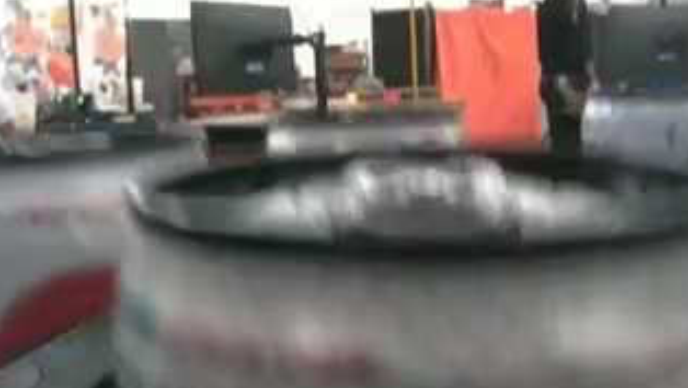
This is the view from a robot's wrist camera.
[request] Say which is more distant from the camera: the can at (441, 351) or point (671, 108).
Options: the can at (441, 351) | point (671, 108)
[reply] point (671, 108)
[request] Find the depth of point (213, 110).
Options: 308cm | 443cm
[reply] 308cm
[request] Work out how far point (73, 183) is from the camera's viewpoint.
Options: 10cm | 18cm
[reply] 10cm
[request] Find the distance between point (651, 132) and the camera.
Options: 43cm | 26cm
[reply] 26cm
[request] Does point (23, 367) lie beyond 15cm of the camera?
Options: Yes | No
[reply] No
